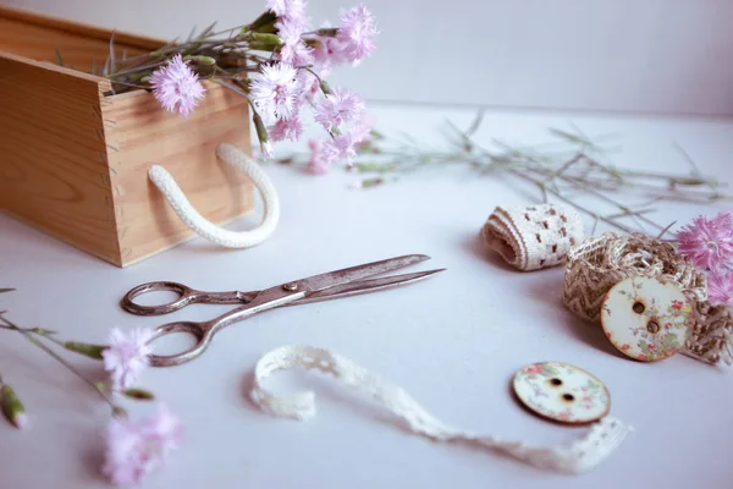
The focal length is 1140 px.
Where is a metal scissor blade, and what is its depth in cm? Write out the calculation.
Location: (364, 286)
Endpoints: (288, 305), (444, 269)
Apparent span = sqrt((444 - 288)^2 + (305 - 269)^2) = 160 px
Physical span: about 7.8 cm
Distance from the camera = focal length * physical span / apparent span = 1140 * 7.8 / 160 = 55.6 cm
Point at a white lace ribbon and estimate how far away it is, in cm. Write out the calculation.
Location: (423, 418)
Endpoints: (254, 371), (606, 455)
Apparent span = sqrt((606 - 254)^2 + (455 - 371)^2) = 362 px
Physical span: about 15.1 cm
Distance from the camera = focal length * physical span / apparent span = 1140 * 15.1 / 362 = 47.6 cm
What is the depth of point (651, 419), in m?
0.487
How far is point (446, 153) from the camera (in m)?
0.750
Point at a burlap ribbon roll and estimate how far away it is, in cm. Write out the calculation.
Location: (622, 265)
Endpoints: (565, 276), (693, 263)
Apparent span = sqrt((693 - 565)^2 + (276 - 263)^2) = 129 px
Physical span: about 6.2 cm
Distance from the camera = focal length * physical span / apparent span = 1140 * 6.2 / 129 = 54.8 cm
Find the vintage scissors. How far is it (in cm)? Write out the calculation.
Location: (264, 298)
Endpoints: (127, 311), (442, 269)
Apparent span = sqrt((442 - 127)^2 + (311 - 269)^2) = 318 px
Physical span: about 15.2 cm
Distance from the camera = focal length * physical span / apparent span = 1140 * 15.2 / 318 = 54.5 cm
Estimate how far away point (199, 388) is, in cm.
49.2
